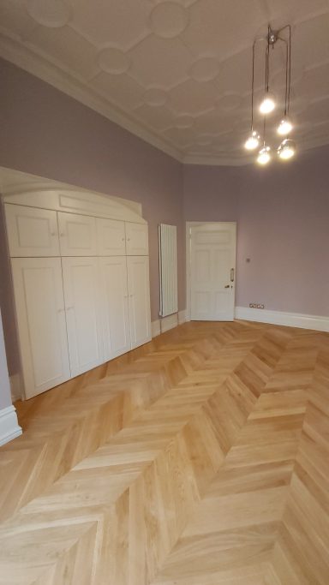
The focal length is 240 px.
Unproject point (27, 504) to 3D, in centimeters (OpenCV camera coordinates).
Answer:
(-82, 128, 144)

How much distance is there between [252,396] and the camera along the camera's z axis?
8.11 ft

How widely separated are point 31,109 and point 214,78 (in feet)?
6.87

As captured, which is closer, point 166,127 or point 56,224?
point 56,224

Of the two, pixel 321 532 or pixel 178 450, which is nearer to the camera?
pixel 321 532

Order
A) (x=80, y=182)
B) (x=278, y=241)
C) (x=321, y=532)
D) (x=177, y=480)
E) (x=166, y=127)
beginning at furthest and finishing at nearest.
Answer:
(x=278, y=241) > (x=166, y=127) > (x=80, y=182) > (x=177, y=480) > (x=321, y=532)

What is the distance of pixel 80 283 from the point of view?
9.66 ft

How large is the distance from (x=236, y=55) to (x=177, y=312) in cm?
387

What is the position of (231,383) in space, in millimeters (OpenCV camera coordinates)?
(768, 1037, 2730)

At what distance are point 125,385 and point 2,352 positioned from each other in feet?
4.43

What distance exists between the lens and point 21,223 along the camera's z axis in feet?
7.72

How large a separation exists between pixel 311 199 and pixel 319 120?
1198 mm

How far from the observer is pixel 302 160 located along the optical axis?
438 centimetres

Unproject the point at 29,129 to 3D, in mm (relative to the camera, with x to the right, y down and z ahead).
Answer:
(-1382, -1667, 2449)

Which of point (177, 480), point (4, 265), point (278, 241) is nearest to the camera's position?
point (177, 480)

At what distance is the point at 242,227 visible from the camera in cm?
509

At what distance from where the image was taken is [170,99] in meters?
3.19

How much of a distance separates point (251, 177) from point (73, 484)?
544 centimetres

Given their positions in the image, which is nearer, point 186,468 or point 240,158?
point 186,468

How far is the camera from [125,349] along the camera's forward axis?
144 inches

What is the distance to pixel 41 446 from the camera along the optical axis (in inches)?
74.5

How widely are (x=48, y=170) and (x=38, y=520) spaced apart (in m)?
2.98

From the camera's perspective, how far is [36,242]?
2.47m
